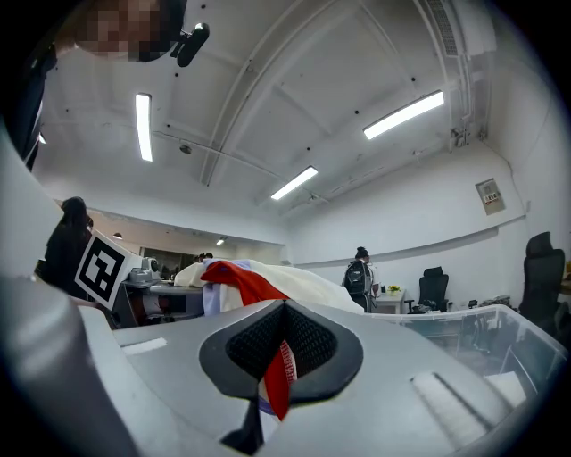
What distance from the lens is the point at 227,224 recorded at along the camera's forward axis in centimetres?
341.7

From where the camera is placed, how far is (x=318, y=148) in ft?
7.37

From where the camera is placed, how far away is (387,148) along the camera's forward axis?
77.32 inches

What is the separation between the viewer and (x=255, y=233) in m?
3.84

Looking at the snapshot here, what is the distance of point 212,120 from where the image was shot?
174.2 centimetres

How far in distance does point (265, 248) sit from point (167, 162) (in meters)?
4.51

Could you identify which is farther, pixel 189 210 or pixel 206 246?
pixel 206 246

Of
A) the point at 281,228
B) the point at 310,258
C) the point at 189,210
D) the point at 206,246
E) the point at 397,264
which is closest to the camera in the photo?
the point at 397,264

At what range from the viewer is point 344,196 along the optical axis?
3149 mm

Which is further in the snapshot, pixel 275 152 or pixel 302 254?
pixel 302 254

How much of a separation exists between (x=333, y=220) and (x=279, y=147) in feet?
6.98

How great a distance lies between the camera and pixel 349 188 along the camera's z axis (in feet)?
9.82

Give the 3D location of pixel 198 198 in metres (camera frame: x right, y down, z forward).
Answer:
(-2.246, -0.833, 3.080)

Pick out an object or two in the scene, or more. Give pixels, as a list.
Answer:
- thin red strip (275, 379)

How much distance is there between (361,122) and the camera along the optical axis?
5.369ft

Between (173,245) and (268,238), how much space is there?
4.21 m

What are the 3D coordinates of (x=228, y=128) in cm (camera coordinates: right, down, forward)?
(-91.5, -166.0, 177.1)

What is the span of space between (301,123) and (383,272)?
3092mm
